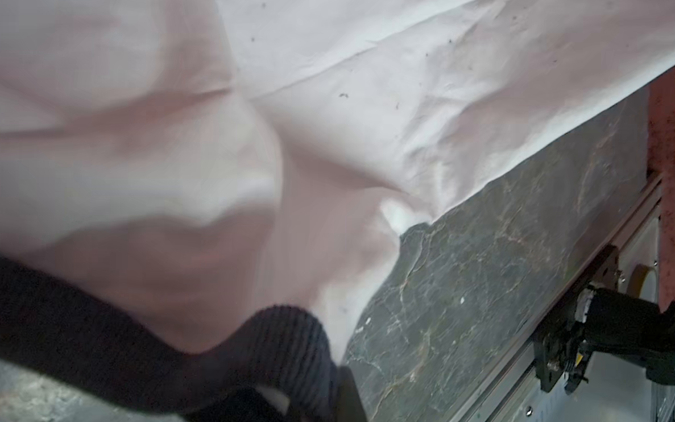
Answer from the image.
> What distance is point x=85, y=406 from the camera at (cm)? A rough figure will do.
15
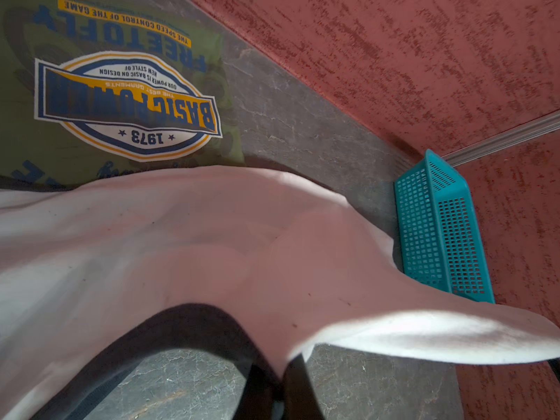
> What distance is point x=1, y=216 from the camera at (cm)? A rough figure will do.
17
